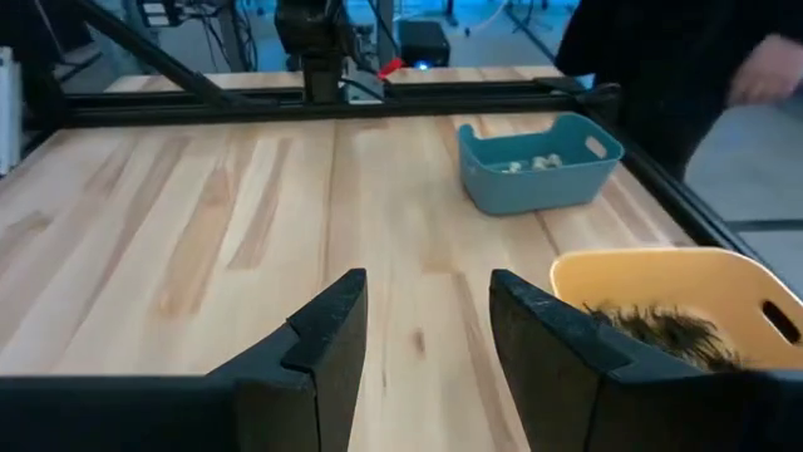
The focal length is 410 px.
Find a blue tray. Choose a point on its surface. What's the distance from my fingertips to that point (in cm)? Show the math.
Where the fingertips would meet: at (439, 296), depth ≈ 10.9 cm
Blue tray: at (506, 193), depth ≈ 38.8 cm
Forward = object depth - fingertip depth = 38.8 - 10.9 = 27.9 cm
Right of the fingertips ≈ 9.0 cm
Down from the fingertips ≈ -4.9 cm
Distance = sqrt(forward^2 + right^2 + down^2) = sqrt(27.9^2 + 9.0^2 + (-4.9)^2) = 29.7 cm
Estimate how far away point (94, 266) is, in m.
0.36
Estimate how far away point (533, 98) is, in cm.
60.1
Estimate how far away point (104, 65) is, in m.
0.60
